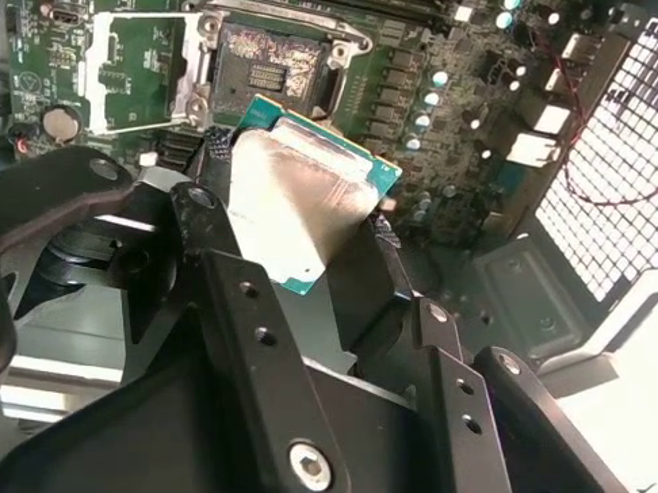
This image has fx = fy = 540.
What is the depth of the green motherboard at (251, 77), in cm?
30.1
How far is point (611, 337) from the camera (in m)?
0.228
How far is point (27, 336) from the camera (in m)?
0.235
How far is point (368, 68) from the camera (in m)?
0.295
